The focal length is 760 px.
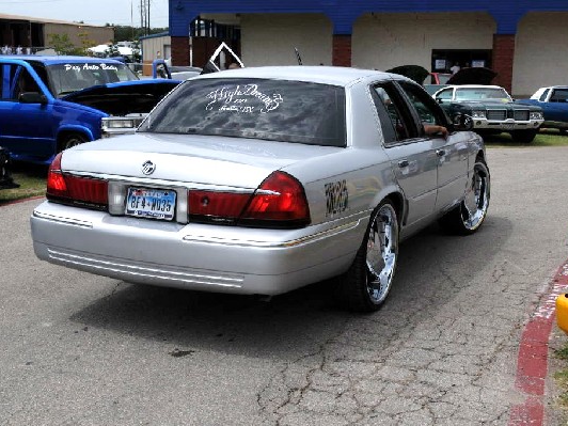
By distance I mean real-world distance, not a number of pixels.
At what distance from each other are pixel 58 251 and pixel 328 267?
165 centimetres

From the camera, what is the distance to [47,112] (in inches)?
416

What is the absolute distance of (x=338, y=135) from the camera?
492 cm

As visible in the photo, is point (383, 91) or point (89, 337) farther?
point (383, 91)

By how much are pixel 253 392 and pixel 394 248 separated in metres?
1.88

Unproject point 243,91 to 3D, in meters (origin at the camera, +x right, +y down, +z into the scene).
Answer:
(-0.28, -0.86, 5.34)

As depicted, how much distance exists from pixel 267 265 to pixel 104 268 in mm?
1054

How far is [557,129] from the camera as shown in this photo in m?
24.0

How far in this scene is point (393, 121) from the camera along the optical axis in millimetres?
5570

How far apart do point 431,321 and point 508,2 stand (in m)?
26.4

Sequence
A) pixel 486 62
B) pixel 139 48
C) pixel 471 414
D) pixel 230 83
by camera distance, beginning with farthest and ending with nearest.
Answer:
pixel 139 48 > pixel 486 62 > pixel 230 83 > pixel 471 414

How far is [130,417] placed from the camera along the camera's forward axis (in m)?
3.53

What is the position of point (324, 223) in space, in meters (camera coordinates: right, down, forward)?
(0.23, 0.06, 4.32)

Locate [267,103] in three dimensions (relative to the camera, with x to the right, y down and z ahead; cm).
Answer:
(-11, -75, 519)

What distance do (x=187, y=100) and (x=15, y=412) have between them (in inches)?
105

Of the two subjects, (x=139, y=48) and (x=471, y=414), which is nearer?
(x=471, y=414)

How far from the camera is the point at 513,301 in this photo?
5.38 m

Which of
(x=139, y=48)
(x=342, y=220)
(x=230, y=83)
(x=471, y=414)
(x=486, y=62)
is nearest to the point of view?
(x=471, y=414)

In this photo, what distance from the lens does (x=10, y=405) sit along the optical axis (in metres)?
3.65

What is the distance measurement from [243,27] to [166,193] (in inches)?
1204

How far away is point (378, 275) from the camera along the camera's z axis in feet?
16.7

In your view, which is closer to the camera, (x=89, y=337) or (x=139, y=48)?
(x=89, y=337)

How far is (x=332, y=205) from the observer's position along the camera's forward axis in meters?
4.41
